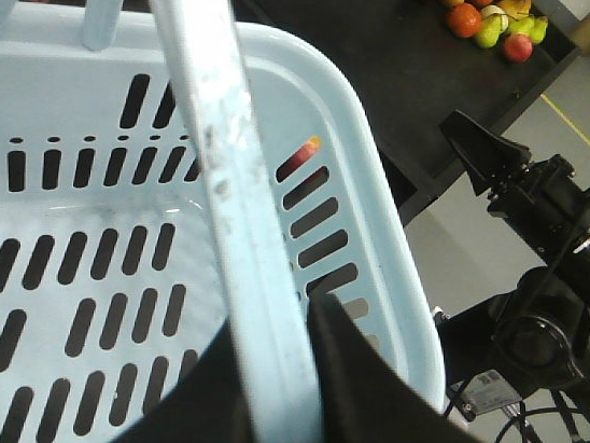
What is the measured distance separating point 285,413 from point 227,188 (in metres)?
0.036

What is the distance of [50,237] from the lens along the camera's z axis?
1.004 feet

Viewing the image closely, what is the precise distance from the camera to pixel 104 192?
0.317 meters

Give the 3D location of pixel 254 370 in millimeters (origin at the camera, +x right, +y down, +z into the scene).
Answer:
(-6, 21, 77)

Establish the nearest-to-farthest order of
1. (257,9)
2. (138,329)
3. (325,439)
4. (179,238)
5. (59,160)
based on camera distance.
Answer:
(325,439)
(59,160)
(138,329)
(179,238)
(257,9)

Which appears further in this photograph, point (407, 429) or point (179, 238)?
point (179, 238)

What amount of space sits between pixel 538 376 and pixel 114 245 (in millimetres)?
373

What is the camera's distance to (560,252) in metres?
0.421

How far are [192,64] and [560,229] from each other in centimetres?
40.4

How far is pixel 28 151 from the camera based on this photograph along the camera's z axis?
0.258m

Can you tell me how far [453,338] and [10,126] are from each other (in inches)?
17.10

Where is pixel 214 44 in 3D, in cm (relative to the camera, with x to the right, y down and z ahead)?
(-1.3, -2.9, 8.7)

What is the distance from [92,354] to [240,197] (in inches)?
9.59

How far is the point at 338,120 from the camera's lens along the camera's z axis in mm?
251

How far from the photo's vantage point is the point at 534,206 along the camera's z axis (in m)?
0.425

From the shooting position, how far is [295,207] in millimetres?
297

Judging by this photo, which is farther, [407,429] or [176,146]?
[176,146]

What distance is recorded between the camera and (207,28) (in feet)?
0.285

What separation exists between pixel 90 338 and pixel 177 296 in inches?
2.09

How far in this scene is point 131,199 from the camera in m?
0.331

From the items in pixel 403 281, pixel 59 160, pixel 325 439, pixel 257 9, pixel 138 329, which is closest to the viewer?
pixel 325 439

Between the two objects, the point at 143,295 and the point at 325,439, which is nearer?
the point at 325,439

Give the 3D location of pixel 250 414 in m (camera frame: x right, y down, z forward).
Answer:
(-0.006, 0.026, 0.073)
